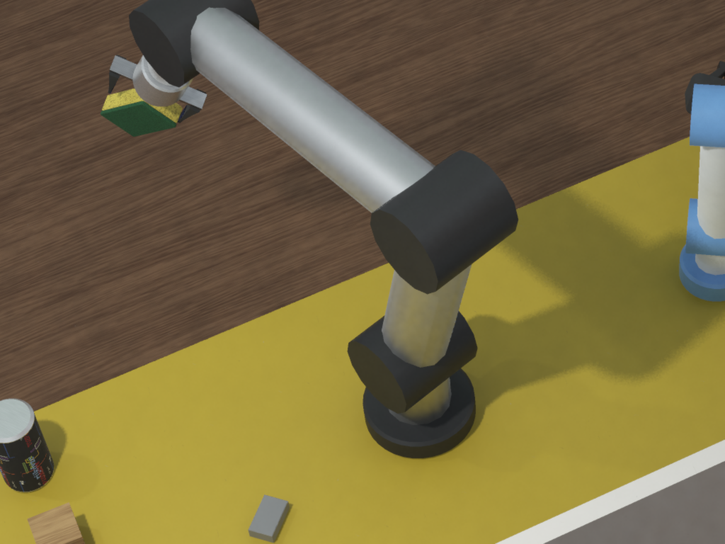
Q: Distance between the can located at [23, 448] and the block located at [268, 518] please
A: 0.32m
Q: Find the depth of the point at [165, 0].
A: 2.40m
Q: What's the range from the camera to the can located at [23, 448]?
A: 2.47m
Q: Looking at this photo, what's the depth of the sponge located at [139, 113]?
A: 2.70m
Q: Depth reading at the block located at [268, 518]?
A: 2.47m
Q: Depth reading at the point at [52, 513]?
A: 2.46m
Q: What is the distance between the camera and the point at [106, 476]?
A: 2.55m
